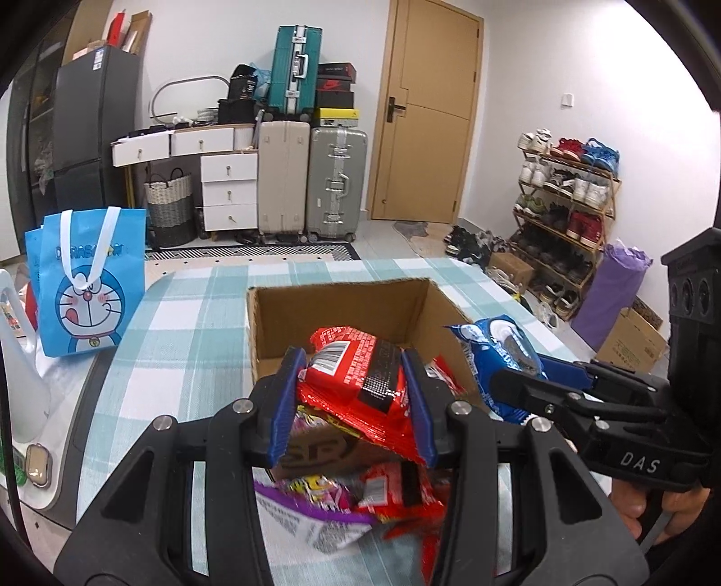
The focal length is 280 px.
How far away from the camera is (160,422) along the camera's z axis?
0.063m

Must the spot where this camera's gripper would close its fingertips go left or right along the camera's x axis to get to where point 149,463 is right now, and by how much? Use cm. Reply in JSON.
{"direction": "left", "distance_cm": 5.9}

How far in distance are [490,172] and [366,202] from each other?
4.852 ft

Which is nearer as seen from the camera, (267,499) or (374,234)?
(267,499)

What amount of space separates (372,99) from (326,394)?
315.5cm

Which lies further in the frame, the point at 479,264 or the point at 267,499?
the point at 479,264

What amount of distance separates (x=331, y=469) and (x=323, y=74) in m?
2.800

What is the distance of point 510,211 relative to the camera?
243.7 cm

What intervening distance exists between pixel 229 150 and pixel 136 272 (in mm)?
1991

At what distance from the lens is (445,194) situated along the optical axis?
3147 mm

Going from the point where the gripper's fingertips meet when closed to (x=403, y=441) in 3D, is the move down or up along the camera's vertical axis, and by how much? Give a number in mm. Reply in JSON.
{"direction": "down", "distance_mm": 30}

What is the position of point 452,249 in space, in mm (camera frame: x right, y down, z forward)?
(928, -307, 2489)

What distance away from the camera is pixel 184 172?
2185mm

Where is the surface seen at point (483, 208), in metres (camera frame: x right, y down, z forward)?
(1.469, -0.838, 2.826)

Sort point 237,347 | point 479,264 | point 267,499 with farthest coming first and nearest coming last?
point 479,264 > point 237,347 > point 267,499

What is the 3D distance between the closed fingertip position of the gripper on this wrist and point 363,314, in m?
0.282

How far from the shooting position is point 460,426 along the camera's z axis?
7.0 centimetres

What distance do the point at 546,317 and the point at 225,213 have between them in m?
2.704

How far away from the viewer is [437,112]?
266.9 cm

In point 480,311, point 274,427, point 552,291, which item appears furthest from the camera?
point 552,291

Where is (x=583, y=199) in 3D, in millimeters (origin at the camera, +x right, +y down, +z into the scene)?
(1642, -595, 1402)

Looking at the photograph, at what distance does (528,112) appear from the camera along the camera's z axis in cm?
198.2

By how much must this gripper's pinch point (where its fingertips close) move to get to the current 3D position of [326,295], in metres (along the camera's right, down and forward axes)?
(-0.036, -0.017, 0.246)

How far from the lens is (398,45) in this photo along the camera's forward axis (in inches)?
87.74

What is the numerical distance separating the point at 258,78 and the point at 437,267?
231.3cm

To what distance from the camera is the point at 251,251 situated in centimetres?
243.5

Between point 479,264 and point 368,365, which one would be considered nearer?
point 368,365
